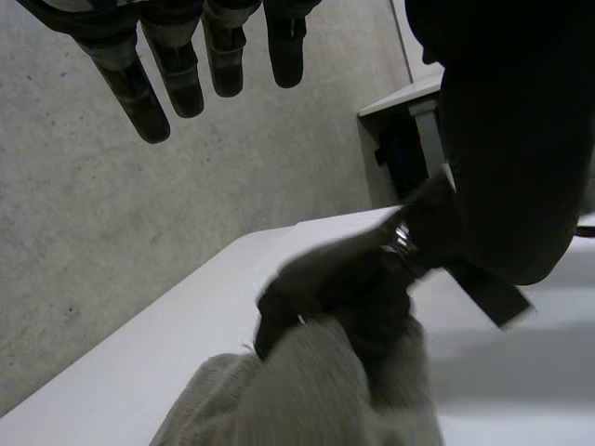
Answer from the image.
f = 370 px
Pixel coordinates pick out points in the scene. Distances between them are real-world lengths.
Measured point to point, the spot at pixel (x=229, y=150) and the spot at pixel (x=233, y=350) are 63.8 centimetres apart.
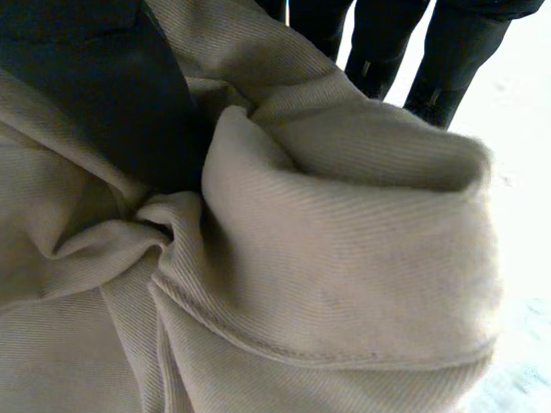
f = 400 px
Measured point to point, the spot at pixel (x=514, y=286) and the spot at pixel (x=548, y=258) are 7.9 centimetres apart.
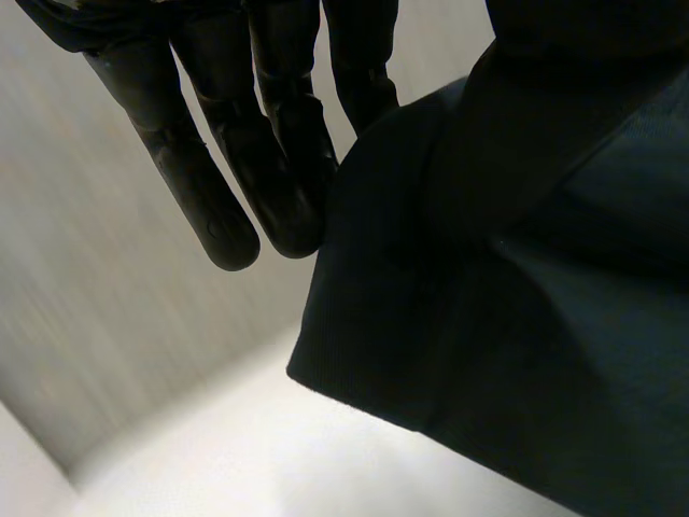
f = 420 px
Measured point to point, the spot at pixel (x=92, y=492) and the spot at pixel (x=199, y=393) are 18.7 centimetres apart.
